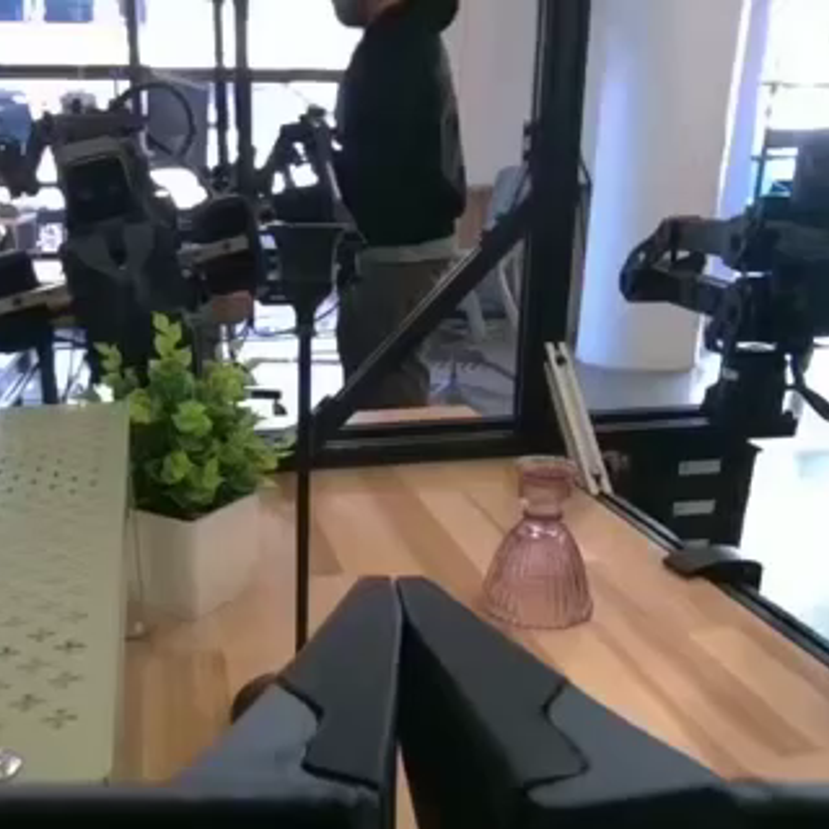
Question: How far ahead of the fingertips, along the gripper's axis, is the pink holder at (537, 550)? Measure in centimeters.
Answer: 37.2 cm along the approach axis.

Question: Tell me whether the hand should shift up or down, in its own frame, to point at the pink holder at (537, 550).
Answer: Go down.

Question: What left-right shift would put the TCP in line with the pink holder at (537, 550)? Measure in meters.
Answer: Something like 0.121 m right.

